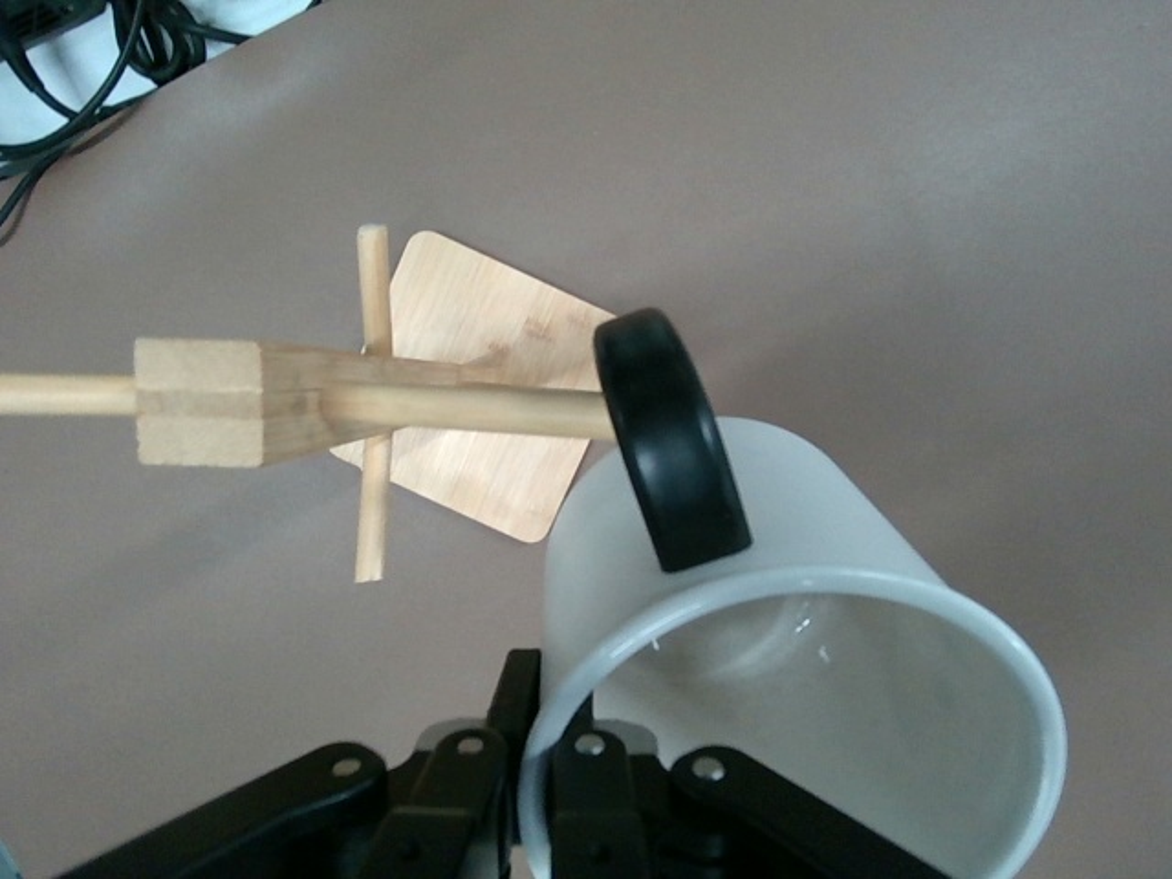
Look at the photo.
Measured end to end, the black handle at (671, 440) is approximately 0.05m.
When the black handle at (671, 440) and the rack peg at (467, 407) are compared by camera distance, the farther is the rack peg.
